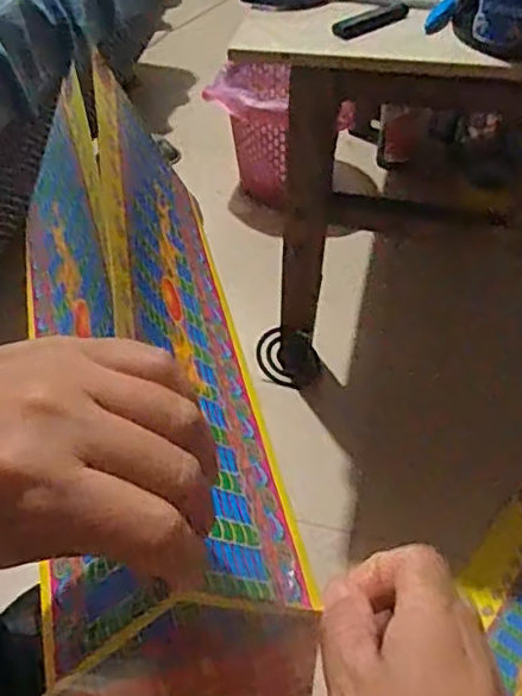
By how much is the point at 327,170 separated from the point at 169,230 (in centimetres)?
39.6

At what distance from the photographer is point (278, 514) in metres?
0.324

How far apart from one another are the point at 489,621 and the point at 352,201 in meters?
0.498

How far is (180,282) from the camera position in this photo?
0.391 metres

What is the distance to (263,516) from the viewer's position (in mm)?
316

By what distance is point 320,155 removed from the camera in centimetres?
74.9

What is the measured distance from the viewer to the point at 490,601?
81.6 centimetres

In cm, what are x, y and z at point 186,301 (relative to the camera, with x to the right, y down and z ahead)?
(-4.3, -2.8, 38.4)

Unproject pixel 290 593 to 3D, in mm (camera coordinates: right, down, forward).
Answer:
(11, 101, 296)

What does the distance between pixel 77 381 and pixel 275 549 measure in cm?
13.5

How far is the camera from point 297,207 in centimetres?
81.1

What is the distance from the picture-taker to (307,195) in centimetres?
79.6

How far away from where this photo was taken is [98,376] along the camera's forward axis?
22.1cm

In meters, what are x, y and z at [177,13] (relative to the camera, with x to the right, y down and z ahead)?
(-0.245, -0.977, 1.930)

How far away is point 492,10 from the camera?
0.552 m

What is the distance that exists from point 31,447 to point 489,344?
96.0 centimetres
